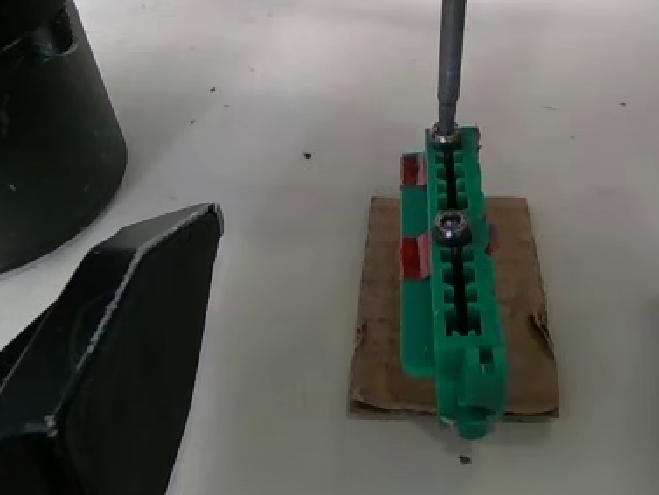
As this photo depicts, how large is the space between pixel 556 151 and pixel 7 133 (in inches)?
3.68

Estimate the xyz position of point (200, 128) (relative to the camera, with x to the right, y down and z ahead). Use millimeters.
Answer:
(-26, -24, 141)

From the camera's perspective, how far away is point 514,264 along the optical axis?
11.0 centimetres

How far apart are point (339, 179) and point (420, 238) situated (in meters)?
0.03

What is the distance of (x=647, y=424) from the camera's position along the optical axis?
0.303ft

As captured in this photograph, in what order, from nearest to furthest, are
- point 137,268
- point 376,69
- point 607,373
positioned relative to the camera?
point 137,268
point 607,373
point 376,69

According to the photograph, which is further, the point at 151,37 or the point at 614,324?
the point at 151,37

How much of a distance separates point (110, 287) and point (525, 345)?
0.06m

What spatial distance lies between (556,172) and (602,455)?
5.5 cm

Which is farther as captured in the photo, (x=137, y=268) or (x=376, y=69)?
(x=376, y=69)

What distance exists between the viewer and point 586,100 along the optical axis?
0.14 m

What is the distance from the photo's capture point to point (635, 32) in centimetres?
15.4

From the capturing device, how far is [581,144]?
5.10 inches

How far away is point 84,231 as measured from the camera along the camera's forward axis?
0.12m

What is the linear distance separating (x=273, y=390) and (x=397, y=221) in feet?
0.12

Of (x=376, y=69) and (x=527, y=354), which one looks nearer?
(x=527, y=354)

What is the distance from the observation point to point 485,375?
0.283ft

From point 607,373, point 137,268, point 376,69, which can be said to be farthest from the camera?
point 376,69

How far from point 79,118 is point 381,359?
62mm

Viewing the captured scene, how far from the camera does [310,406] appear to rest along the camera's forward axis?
3.93 inches

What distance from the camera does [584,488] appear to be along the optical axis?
88mm

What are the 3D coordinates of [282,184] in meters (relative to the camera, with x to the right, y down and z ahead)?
(-0.009, -0.012, 0.129)

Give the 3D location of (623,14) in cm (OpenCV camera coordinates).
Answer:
(7.2, -5.7, 16.0)
